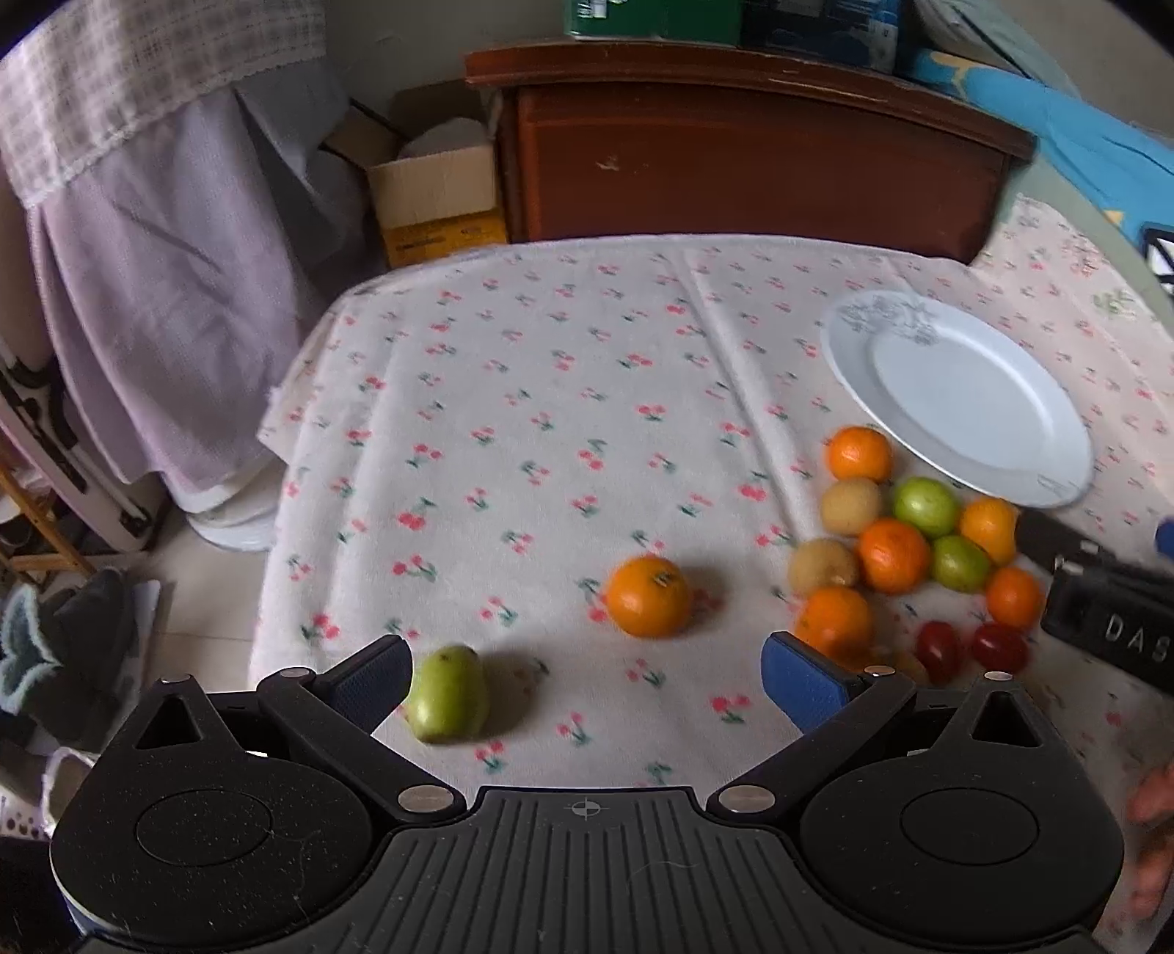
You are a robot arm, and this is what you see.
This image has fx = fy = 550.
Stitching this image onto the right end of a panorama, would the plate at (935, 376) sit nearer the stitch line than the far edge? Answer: no
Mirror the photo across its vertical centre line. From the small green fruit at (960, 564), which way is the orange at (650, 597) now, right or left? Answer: right
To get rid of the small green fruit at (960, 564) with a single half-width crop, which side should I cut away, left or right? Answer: right
